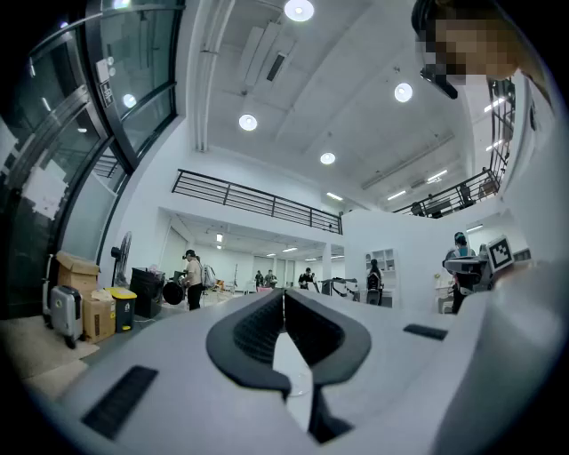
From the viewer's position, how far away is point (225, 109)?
3.394 m

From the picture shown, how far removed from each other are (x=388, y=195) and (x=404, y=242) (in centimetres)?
538.1

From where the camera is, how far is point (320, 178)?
18.061ft

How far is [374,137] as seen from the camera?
3985 mm

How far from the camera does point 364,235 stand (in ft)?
13.773

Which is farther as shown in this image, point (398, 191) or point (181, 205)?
point (398, 191)

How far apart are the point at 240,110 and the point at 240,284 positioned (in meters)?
7.680

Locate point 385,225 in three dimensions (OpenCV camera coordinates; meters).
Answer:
(3.197, 0.008, 3.600)

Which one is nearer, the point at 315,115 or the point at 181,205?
the point at 181,205

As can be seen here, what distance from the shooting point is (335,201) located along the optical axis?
284.95 inches

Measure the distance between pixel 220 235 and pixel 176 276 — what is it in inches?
90.99

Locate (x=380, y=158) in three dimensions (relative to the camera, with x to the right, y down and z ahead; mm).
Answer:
(4287, -2945, 4811)

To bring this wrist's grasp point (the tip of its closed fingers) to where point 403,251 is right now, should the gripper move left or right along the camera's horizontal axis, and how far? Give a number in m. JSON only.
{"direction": "right", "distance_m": 3.307}

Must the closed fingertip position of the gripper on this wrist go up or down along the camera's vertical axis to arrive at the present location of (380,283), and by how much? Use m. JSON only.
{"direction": "down", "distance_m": 1.383}

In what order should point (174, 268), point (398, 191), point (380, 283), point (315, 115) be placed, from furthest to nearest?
point (398, 191) → point (174, 268) → point (315, 115) → point (380, 283)

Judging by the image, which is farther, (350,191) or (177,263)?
(350,191)

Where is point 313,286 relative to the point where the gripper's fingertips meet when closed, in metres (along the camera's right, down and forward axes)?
(0.807, 1.610, 3.266)

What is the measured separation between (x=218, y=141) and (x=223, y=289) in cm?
655.7

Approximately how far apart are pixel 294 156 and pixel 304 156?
0.529 metres

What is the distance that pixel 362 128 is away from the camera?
3798 mm

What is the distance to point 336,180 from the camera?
236.33 inches

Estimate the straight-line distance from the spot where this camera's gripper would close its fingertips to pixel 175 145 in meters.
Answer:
4.040

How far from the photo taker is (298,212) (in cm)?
465.5

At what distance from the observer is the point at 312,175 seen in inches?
209.53

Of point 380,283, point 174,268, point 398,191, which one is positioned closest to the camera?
point 380,283

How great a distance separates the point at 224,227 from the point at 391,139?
7115mm

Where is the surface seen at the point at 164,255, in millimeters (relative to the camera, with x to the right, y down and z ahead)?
(-3859, 999, 3488)
